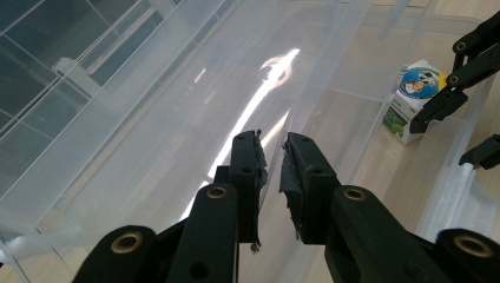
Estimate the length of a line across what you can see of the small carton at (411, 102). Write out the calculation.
Real size ≈ 7.8 cm
Edges: (397, 136), (428, 62)
Apparent size = sqrt((428 - 397)^2 + (136 - 62)^2) = 80 px
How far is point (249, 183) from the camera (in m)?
0.078
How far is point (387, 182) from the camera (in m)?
0.263
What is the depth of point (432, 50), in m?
0.327
